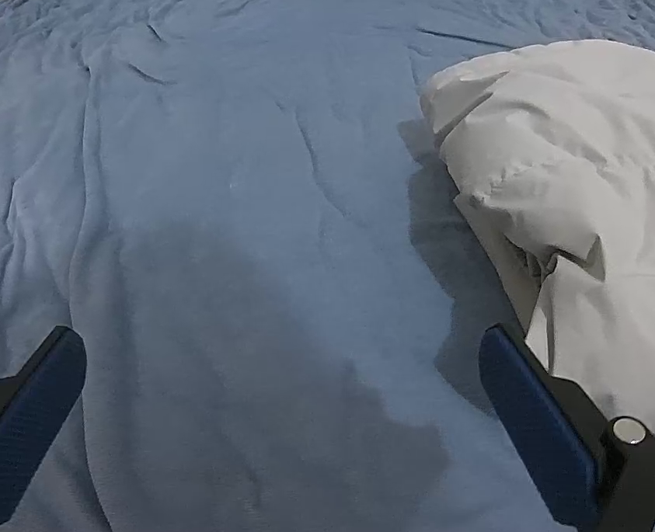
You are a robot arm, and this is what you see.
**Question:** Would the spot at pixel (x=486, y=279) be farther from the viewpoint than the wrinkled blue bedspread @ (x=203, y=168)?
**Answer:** no

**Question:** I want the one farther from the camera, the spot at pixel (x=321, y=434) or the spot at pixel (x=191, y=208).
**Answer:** the spot at pixel (x=191, y=208)

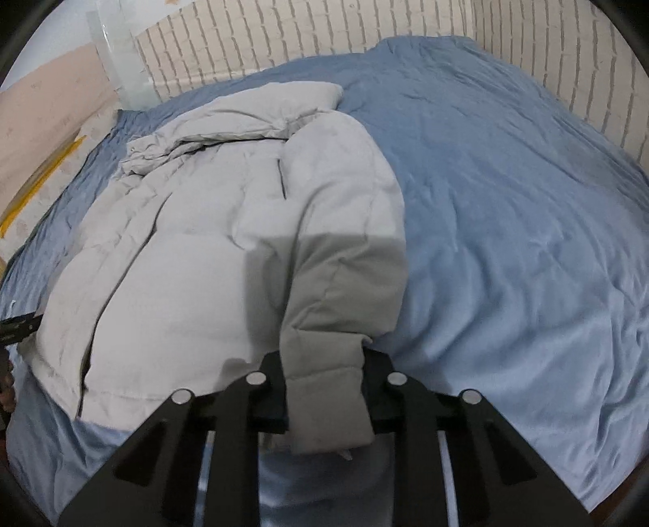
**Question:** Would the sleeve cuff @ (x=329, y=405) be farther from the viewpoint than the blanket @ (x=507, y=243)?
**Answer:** no

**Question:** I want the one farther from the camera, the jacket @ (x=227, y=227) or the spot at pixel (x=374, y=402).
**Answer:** the jacket @ (x=227, y=227)

